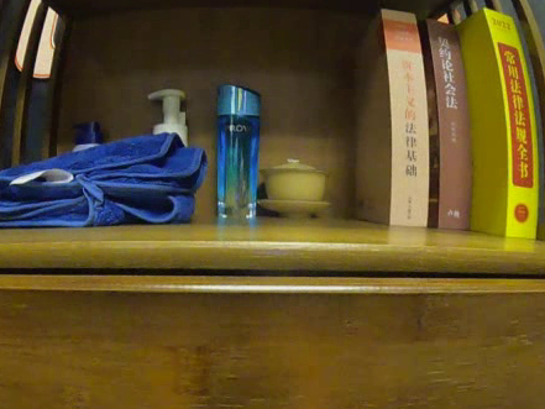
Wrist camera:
Which one's further back, pixel (514, 72) or pixel (361, 135)? Reply in plain English.
Checking pixel (514, 72) against pixel (361, 135), the farther from the camera turns out to be pixel (361, 135).
Which one's further back, pixel (444, 382) or pixel (223, 96)? Reply in plain English.
Checking pixel (444, 382) against pixel (223, 96), the farther from the camera turns out to be pixel (223, 96).
Which one's further back, pixel (113, 221) or pixel (76, 59)? Reply in plain English.
Checking pixel (113, 221) against pixel (76, 59), the farther from the camera turns out to be pixel (76, 59).
Could you estimate how far pixel (140, 38) is from the camera? Reply in plain English.
Seen from the camera, pixel (140, 38) lies at a depth of 53.5 cm.
What's the straight distance from pixel (76, 59) over to pixel (223, 96)? Reply in plain English.
distance from pixel (76, 59) to pixel (223, 96) is roughly 25.7 cm
